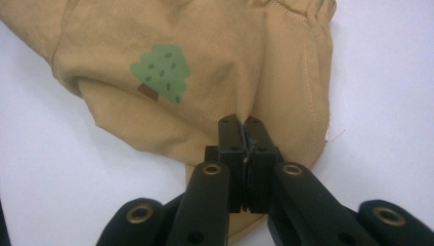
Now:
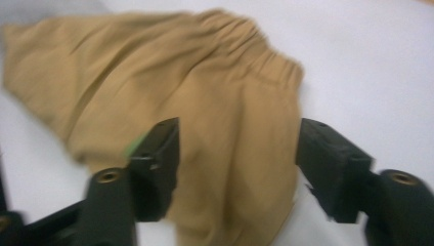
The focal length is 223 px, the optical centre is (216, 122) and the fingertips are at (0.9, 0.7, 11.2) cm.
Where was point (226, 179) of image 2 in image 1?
[251, 107]
